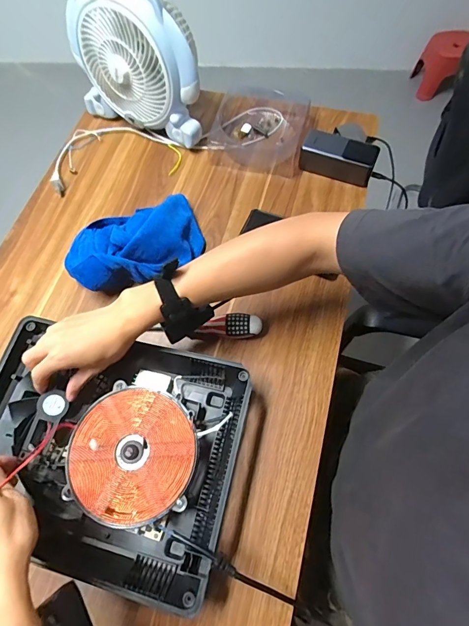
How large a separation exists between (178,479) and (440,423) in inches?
11.45

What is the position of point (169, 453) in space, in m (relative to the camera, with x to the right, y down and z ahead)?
(-0.078, 0.171, 0.451)

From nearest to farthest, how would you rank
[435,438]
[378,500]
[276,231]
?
[435,438] → [378,500] → [276,231]

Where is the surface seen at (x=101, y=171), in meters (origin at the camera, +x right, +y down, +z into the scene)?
(-0.255, -0.270, 0.712)

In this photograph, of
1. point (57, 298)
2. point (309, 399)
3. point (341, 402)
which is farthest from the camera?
point (341, 402)

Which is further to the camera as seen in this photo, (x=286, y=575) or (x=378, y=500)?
(x=286, y=575)

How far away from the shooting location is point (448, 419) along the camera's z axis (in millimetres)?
290

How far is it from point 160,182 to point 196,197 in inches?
3.05

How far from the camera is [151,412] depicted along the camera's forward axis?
471mm

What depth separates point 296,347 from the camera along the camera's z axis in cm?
55.1

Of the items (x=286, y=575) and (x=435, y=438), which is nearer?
(x=435, y=438)

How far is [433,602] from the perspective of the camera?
0.243m

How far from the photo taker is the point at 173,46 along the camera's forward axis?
58.5 cm

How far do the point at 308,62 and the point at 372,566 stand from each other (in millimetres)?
2072

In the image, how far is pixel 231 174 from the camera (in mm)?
693

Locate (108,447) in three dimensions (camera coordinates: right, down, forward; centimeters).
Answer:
(-15.3, 16.3, 45.3)

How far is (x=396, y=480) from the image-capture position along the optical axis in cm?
33.8

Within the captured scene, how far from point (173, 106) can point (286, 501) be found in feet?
2.163

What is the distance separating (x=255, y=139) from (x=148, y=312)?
466mm

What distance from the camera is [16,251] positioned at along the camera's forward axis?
638mm

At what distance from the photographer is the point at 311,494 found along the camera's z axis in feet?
1.549

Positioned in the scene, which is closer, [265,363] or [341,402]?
[265,363]

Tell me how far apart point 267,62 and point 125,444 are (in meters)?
2.054
